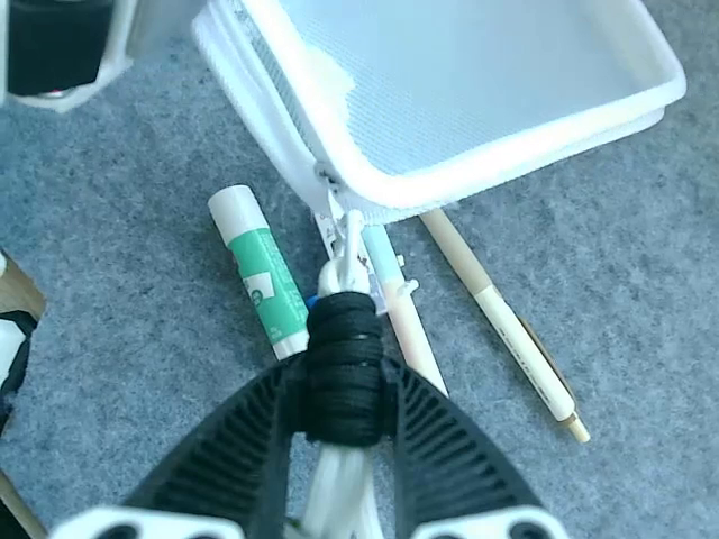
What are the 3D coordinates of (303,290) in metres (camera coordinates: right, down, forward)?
(-0.030, 0.009, 0.221)

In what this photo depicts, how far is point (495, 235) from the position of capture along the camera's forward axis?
233 mm

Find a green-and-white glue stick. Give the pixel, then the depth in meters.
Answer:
(255, 270), 0.204 meters

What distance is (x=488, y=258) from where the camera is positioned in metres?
0.230

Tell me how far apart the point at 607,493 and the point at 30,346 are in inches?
9.66

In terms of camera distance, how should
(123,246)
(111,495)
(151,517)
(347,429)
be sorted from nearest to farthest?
(151,517), (347,429), (111,495), (123,246)

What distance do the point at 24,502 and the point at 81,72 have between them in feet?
0.559

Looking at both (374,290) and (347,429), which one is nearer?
(347,429)

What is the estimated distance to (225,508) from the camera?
0.260ft

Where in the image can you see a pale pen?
(400, 303)

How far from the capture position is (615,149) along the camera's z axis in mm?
248

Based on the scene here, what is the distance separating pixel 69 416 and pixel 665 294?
0.859 feet

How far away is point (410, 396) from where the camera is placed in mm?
107

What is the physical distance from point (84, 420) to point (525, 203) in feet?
0.690

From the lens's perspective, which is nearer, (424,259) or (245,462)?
(245,462)

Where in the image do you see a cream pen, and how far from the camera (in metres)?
[506,332], 0.217 metres

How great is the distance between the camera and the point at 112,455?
0.201m

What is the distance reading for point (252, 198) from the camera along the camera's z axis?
0.706 ft

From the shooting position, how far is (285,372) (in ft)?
0.374

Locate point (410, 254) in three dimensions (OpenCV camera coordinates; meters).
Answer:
(0.017, -0.007, 0.228)
